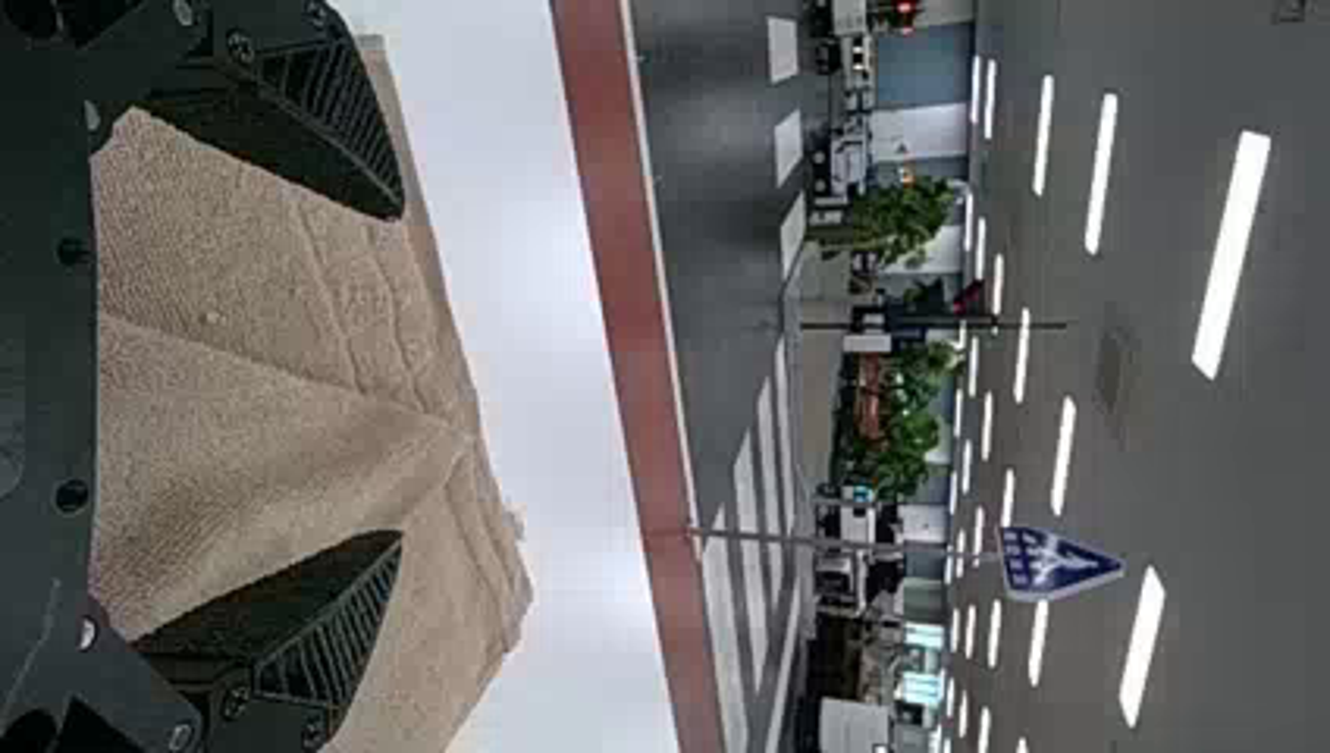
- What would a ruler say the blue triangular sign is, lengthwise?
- approximately 0.50 m
